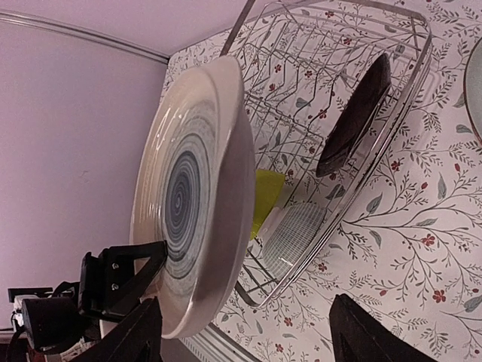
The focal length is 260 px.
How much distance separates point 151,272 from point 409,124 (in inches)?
13.41

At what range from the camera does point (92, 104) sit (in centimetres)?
70.7

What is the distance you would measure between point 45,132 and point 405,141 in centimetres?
87.8

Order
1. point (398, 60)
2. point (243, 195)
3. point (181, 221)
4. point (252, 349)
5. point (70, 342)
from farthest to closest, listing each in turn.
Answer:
point (252, 349), point (398, 60), point (70, 342), point (181, 221), point (243, 195)

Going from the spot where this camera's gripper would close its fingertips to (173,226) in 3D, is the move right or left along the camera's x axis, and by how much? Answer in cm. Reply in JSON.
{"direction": "left", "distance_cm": 5.2}

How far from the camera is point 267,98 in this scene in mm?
468

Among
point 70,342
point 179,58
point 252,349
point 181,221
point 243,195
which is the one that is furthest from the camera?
point 179,58

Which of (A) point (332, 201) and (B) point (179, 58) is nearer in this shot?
(A) point (332, 201)

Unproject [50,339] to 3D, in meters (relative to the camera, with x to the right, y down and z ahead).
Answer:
(-0.198, 0.165, 0.177)

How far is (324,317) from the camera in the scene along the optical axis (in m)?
0.35

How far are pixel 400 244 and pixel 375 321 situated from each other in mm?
271

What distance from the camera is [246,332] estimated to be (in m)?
0.46

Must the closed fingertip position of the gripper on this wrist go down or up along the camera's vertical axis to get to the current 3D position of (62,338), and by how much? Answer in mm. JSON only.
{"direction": "down", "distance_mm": 117}

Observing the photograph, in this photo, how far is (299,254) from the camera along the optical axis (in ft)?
0.88

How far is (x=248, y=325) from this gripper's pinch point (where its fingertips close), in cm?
43.0

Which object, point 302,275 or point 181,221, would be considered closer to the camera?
point 181,221

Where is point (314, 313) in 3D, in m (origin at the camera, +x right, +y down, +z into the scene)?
(0.116, 0.213, 0.358)

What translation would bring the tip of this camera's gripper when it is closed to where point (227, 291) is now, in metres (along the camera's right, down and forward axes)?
(-0.008, -0.002, 0.016)

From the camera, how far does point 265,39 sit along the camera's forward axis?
0.48m

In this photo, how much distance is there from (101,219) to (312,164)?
2.362ft

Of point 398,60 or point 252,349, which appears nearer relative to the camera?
point 398,60

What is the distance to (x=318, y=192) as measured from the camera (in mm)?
380

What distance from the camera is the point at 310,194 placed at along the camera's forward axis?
1.276 ft

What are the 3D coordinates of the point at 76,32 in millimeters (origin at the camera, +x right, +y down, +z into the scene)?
(-525, -464, 604)

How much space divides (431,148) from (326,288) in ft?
0.81

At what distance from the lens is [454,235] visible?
23.2 centimetres

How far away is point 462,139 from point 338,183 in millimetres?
189
